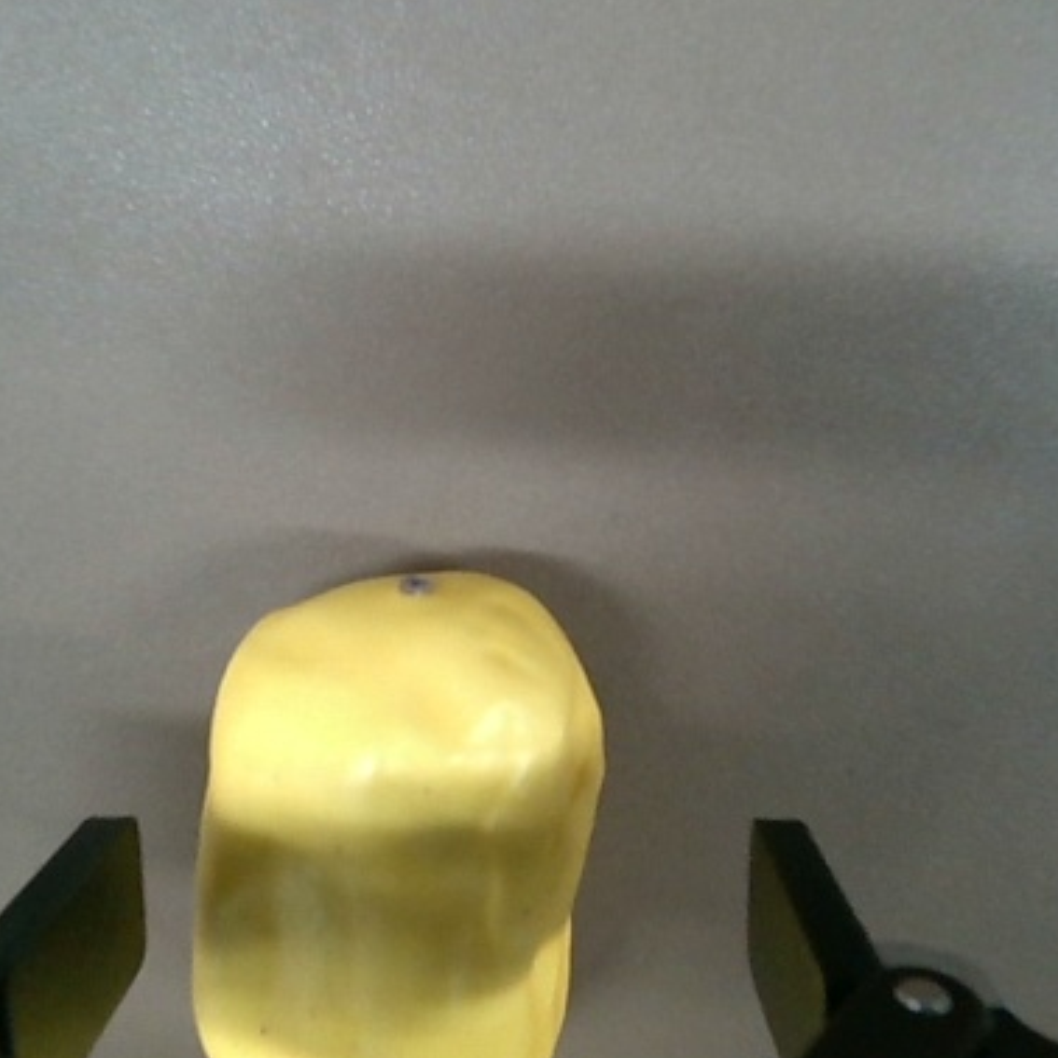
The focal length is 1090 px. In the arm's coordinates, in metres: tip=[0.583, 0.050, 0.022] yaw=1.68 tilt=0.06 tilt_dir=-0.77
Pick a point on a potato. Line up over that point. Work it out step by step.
Potato: pixel (398, 852)
Spot straight below the gripper: (447, 895)
Gap right in the image: about -0.003 m
Gap up in the image: about 0.015 m
Image right, in the arm's axes = (cos(yaw), sin(yaw)) = (cos(1.68), sin(1.68)) = (-0.109, 0.994)
Image up, in the arm's axes = (-sin(yaw), cos(yaw)) = (-0.994, -0.109)
Move = gap right * image right + gap up * image up = -0.003 * (-0.109, 0.994) + 0.015 * (-0.994, -0.109) = (-0.015, -0.005) m
New position = tip + move = (0.583, 0.050) + (-0.015, -0.005) = (0.568, 0.045) m
Distance to move = sqrt((-0.015)^2 + (-0.005)^2) = 0.016 m
Already lined up (within 0.02 m)? 0.016 < 0.02, so yes
